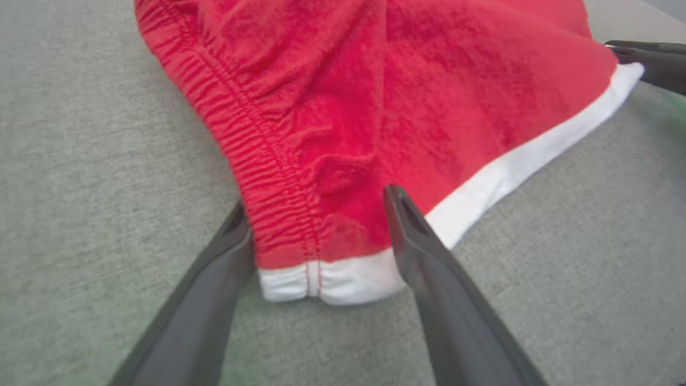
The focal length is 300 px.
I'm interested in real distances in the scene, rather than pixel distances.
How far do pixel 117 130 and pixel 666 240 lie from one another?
0.811 feet

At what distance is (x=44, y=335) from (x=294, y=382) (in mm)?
73

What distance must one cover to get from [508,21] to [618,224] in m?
0.105

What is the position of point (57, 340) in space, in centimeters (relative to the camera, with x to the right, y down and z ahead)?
(-8.1, 4.2, 8.3)

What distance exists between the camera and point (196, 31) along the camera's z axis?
0.105 metres

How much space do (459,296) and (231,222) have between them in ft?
0.199

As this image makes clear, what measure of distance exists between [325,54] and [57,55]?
13.9 cm

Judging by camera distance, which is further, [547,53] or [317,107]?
[547,53]

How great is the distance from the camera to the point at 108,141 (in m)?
0.115

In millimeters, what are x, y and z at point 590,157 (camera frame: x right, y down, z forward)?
(133, -19, 163)

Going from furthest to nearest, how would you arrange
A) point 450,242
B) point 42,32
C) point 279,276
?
point 42,32 → point 450,242 → point 279,276

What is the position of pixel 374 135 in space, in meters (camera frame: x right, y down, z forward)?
(0.011, -0.021, 0.108)

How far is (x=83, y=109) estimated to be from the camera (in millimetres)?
120

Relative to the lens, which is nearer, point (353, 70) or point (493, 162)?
point (353, 70)

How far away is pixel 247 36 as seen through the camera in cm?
9.6

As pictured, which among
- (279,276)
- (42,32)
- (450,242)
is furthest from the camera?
(42,32)

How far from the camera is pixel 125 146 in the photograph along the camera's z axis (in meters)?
0.115

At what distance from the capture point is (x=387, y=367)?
0.099 metres

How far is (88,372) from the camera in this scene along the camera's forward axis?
82 millimetres

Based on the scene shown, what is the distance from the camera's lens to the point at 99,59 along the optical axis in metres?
0.136

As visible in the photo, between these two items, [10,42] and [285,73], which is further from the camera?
[10,42]

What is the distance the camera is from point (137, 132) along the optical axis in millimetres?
119
